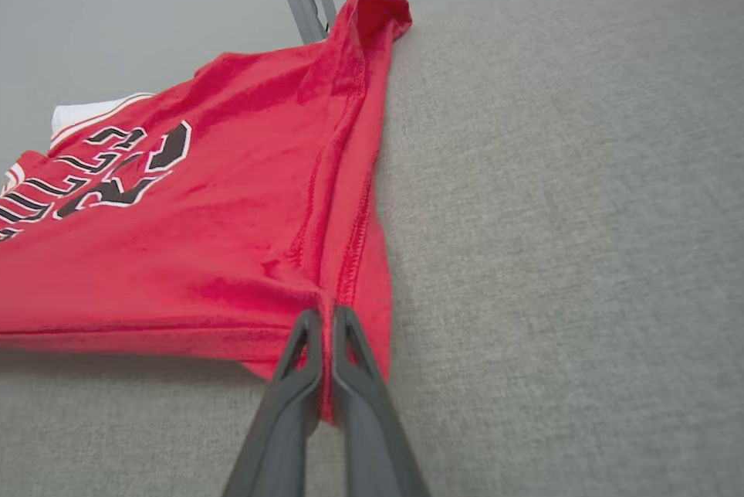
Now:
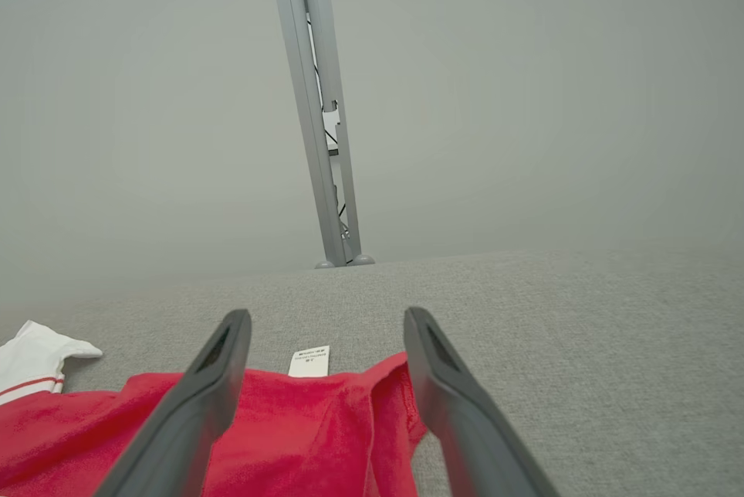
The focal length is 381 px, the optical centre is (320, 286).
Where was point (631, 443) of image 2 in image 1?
[556, 55]
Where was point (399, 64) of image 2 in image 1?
out of view
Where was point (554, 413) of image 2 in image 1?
[492, 57]
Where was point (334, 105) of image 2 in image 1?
out of view
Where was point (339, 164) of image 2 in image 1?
out of view
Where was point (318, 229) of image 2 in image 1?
[298, 35]
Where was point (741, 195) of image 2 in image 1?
out of view
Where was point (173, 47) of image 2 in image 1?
out of view
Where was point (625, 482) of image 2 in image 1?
[543, 77]
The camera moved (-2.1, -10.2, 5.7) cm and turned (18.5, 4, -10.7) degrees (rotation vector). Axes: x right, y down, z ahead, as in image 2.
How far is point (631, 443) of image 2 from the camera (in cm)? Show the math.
Match in image 1: (556, 55)
Lens distortion: too large to triangulate
Depth by eye ≈ 17.3 cm
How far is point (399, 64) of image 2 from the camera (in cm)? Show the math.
Match in image 1: out of view, so can't triangulate
Depth by eye ≈ 55.0 cm
